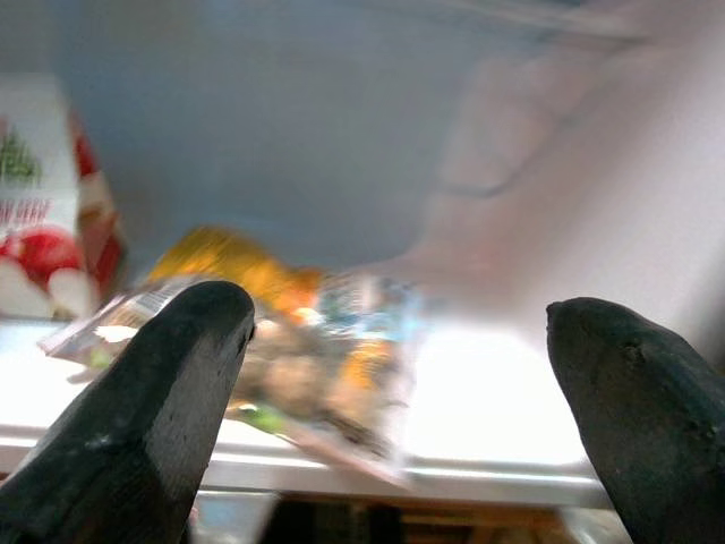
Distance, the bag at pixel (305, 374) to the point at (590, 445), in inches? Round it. Around 6 inches.
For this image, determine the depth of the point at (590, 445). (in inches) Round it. Around 3 inches.
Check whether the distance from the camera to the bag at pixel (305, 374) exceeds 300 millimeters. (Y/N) N.
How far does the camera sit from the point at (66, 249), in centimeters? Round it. Around 22 centimeters.
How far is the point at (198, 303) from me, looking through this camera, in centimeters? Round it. Around 8 centimeters.
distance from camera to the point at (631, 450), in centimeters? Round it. Around 7 centimeters.
